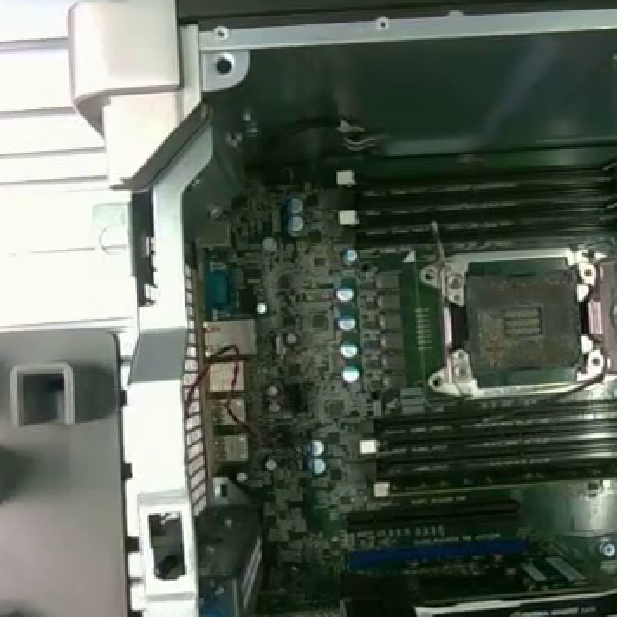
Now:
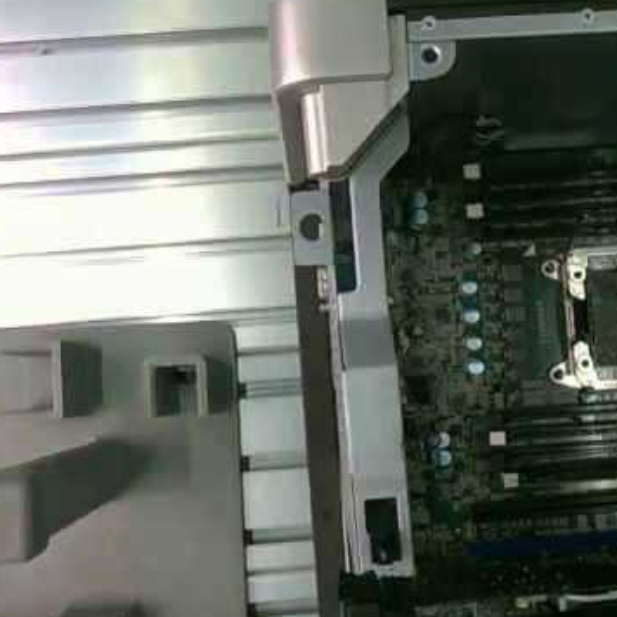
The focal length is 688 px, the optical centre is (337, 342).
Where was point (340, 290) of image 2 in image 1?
[140, 303]
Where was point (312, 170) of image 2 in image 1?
[112, 182]
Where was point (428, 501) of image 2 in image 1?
[305, 510]
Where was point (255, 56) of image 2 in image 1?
hidden
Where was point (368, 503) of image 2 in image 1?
[152, 518]
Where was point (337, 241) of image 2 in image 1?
[138, 254]
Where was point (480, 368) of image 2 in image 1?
[355, 375]
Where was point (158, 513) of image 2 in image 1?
[38, 521]
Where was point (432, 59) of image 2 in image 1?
[225, 69]
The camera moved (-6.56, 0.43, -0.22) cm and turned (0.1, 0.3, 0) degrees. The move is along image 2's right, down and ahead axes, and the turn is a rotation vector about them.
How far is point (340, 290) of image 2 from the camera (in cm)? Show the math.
Match in image 1: (140, 303)
Lens distortion: small
Corrected for the turn = (140, 303) rotated by (-0.1, -0.3, 0) degrees = (136, 304)
Parallax in x = 136 - 340 = -204 px
Pixels from centre = 136 - 337 = -201 px
Depth = (focal length · move right - pixels from centre · move ahead) / parallax = (688 · (-6.56) - (-201) · (-0.22)) / (-204) = (-4513.28 - 44.22) / (-204) = -4557.5 / (-204) = 22.3 cm
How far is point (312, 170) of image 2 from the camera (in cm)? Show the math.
Match in image 1: (112, 182)
Lens distortion: small
Corrected for the turn = (112, 182) rotated by (-0.1, -0.3, 0) degrees = (108, 183)
Parallax in x = 108 - 312 = -204 px
Pixels from centre = 108 - 337 = -229 px
Depth = (focal length · move right - pixels from centre · move ahead) / parallax = (688 · (-6.56) - (-229) · (-0.22)) / (-204) = (-4513.28 - 50.38) / (-204) = -4563.66 / (-204) = 22.4 cm
